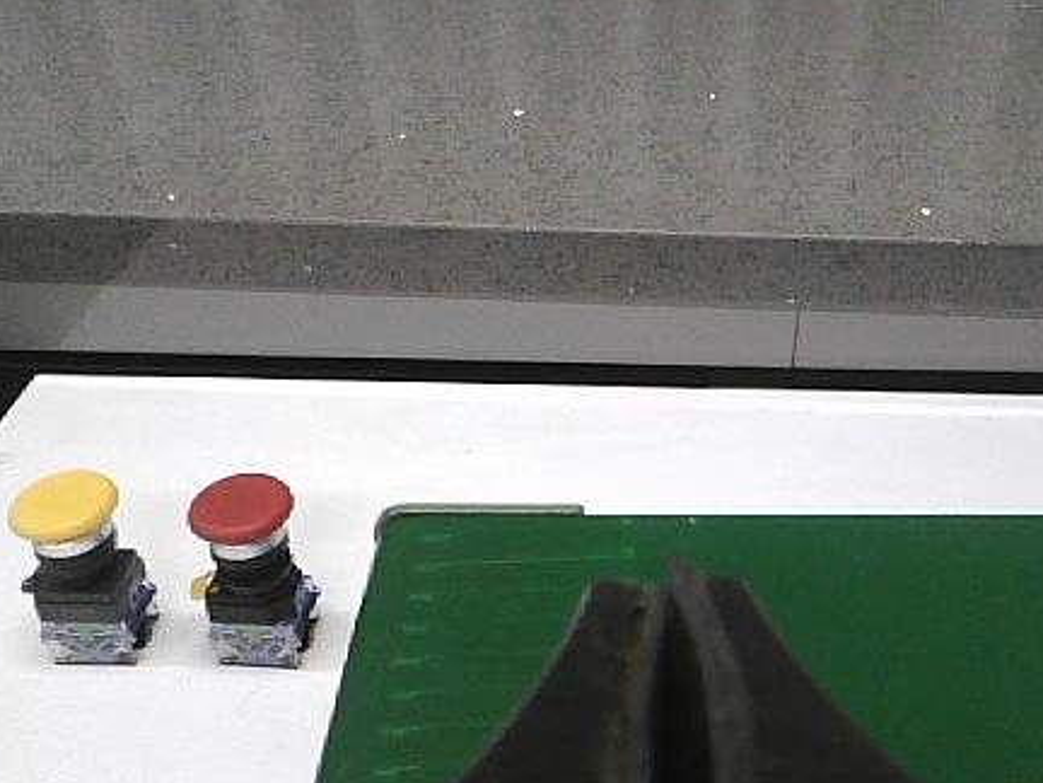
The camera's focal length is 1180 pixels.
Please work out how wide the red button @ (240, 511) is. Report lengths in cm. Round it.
4

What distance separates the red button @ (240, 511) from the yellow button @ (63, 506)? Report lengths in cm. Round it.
7

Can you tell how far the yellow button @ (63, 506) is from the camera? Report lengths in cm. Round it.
45

